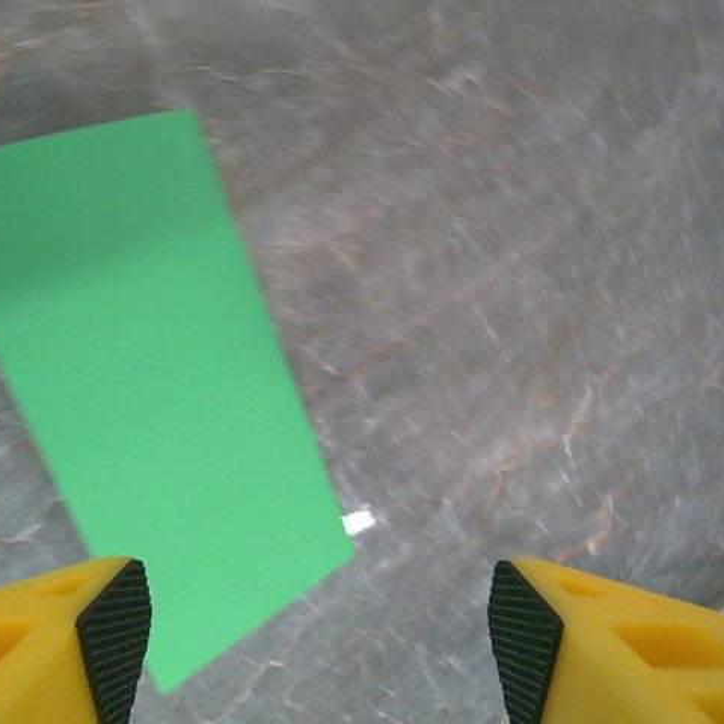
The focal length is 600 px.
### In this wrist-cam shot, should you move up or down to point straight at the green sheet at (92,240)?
up

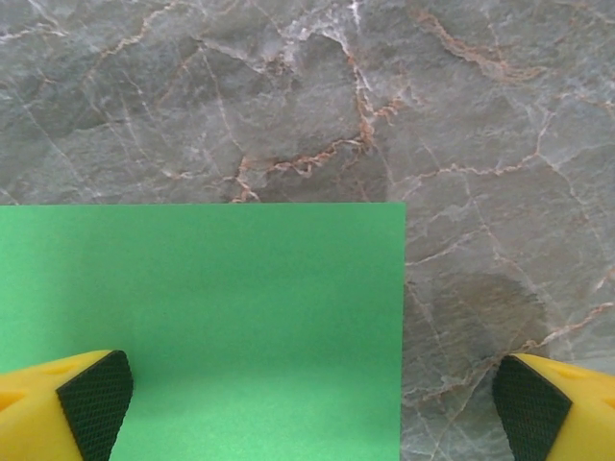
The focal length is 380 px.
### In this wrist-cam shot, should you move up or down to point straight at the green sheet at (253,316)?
up

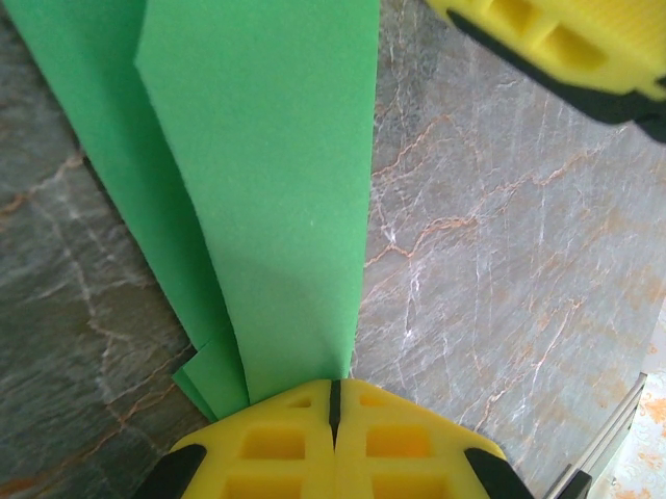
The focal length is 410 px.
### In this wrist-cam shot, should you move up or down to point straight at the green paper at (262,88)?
up

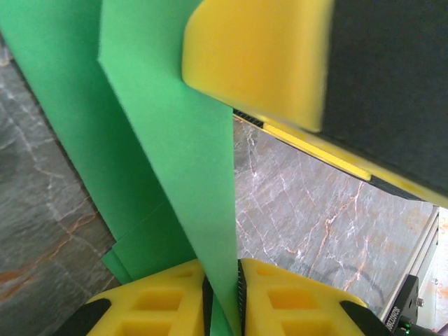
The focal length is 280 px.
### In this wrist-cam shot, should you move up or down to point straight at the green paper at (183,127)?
up

